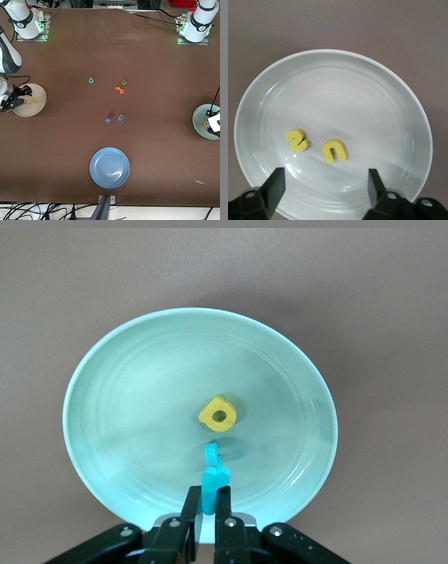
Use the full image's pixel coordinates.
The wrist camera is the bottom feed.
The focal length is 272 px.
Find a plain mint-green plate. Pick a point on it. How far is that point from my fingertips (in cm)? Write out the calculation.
Where the fingertips would meet: at (208, 501), depth ≈ 16.4 cm
Plain mint-green plate: at (125, 368), depth ≈ 19.1 cm
Ahead = object depth − fingertip depth = 19.1 − 16.4 = 2.7 cm
Right of the fingertips ≈ -6.1 cm
Down from the fingertips ≈ -8.4 cm
Total distance = √(ahead² + right² + down²) = √(2.7² + (-6.1)² + (-8.4)²) = 10.7 cm
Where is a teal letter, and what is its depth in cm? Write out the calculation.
Pixel: (212, 474)
Edge pixels: (202, 478), (230, 480)
Apparent size = √((230 − 202)² + (480 − 478)²) = 28 px
True size ≈ 1.7 cm
Distance from the camera = focal length × true size ÷ apparent size = 272 × 1.7 ÷ 28 = 16.5 cm
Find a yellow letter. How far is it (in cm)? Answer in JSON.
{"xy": [219, 415], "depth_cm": 20.7}
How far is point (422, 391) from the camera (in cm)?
20.3
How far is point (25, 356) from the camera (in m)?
0.198
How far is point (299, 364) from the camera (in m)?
0.172
